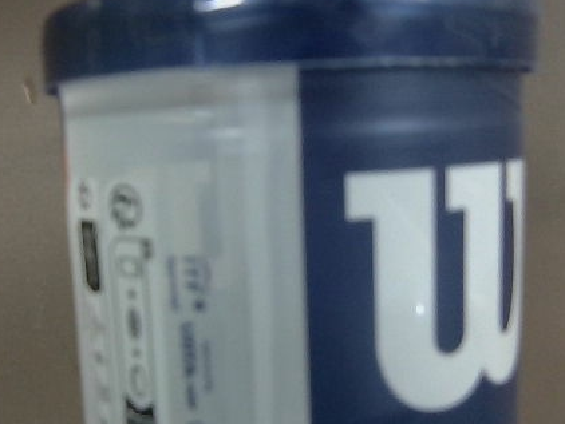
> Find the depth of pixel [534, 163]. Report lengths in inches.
Close to 7.0 in.
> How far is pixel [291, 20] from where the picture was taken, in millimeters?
Around 68 mm.
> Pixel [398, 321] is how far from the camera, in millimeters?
Roughly 76 mm from the viewpoint.
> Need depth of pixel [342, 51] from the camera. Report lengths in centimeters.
Estimated at 7.0 cm.
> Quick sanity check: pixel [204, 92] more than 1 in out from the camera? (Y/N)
Y
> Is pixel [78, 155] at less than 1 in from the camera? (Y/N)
N
